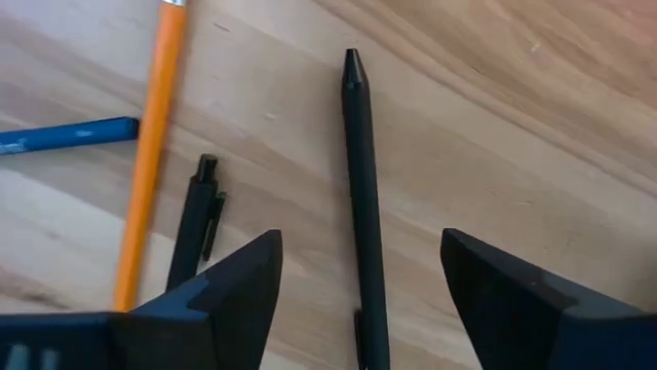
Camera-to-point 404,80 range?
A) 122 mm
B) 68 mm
A) 122 mm
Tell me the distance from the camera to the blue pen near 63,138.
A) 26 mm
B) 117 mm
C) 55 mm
B) 117 mm
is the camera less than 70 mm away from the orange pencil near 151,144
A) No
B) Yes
A) No
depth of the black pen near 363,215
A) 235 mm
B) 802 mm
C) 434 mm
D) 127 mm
D) 127 mm
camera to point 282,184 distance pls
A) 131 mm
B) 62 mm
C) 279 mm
A) 131 mm
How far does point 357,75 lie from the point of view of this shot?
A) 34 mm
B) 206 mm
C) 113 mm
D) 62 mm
C) 113 mm
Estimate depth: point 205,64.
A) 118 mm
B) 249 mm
A) 118 mm
